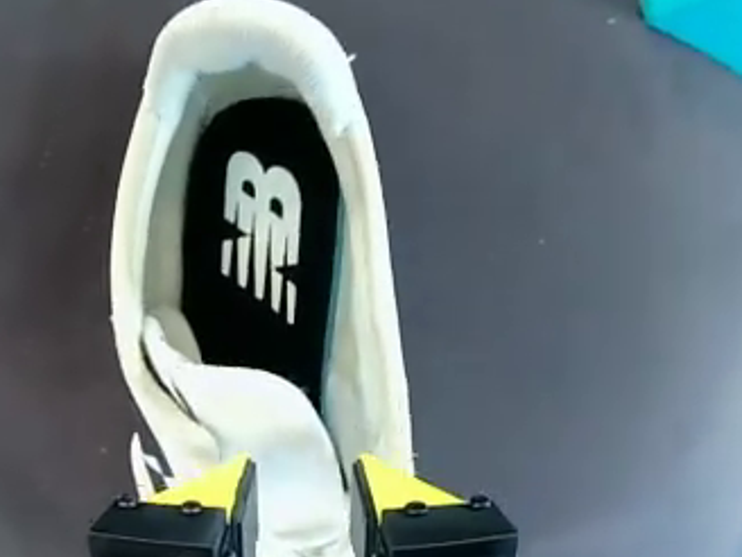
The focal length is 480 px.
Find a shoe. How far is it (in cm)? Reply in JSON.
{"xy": [256, 320], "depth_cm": 17.2}
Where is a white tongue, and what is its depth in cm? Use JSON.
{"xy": [256, 415], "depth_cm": 10.9}
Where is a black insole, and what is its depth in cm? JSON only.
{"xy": [261, 207], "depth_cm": 16.6}
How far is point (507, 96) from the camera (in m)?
0.212
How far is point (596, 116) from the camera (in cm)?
21.8
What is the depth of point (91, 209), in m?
0.200
